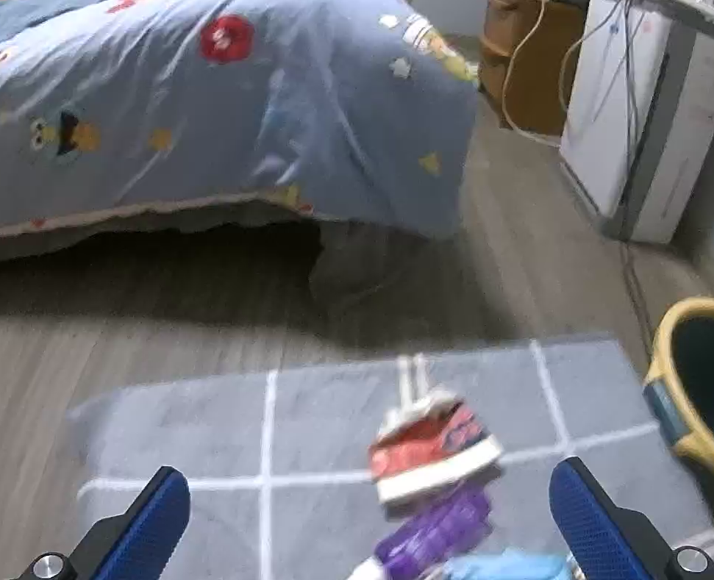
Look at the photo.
Question: Find which of the spot at (x=503, y=179) and the rug at pixel (x=195, y=438) lies farther from the camera.
Answer: The spot at (x=503, y=179).

Question: whether the spot at (x=228, y=237) is farther from the viewer than the spot at (x=640, y=446)
Answer: Yes.

Question: What's farther from the viewpoint: the spot at (x=282, y=181) or the spot at (x=441, y=3)?
Answer: The spot at (x=441, y=3).

